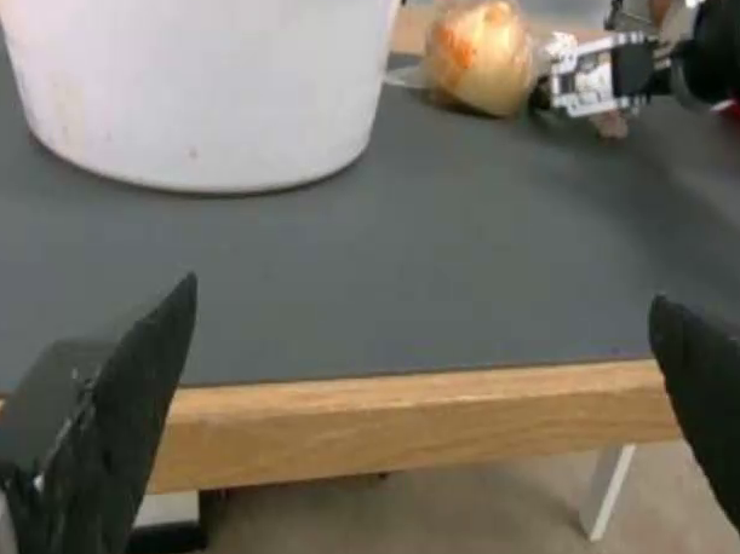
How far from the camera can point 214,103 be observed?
0.270m

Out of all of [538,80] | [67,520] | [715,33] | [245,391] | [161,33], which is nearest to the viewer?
[67,520]

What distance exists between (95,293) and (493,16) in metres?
0.323

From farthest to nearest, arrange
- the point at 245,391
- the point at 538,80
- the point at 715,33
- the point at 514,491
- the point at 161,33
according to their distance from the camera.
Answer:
the point at 514,491
the point at 538,80
the point at 715,33
the point at 161,33
the point at 245,391

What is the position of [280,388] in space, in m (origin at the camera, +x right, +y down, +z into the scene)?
(-0.031, 0.029, 0.201)

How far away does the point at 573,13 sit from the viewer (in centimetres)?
314.7

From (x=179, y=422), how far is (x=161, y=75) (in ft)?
0.419

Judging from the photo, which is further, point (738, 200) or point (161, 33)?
point (738, 200)

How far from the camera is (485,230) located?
0.307m

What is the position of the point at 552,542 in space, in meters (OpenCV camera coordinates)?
(0.397, 0.431, 1.246)

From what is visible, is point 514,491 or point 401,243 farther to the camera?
point 514,491

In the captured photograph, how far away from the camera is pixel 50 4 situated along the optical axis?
250mm

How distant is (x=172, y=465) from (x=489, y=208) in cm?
20.4

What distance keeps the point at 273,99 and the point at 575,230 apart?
0.168m

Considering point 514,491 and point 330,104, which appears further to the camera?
point 514,491

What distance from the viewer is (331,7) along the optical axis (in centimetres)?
27.4

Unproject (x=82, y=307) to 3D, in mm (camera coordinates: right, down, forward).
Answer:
(-106, 9, 218)

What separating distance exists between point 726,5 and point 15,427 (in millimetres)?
380

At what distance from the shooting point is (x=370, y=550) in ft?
3.870

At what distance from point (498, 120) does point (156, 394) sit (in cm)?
38.4

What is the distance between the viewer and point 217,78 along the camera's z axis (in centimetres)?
26.4

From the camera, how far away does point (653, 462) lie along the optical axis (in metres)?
1.475

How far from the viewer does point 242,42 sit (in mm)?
260
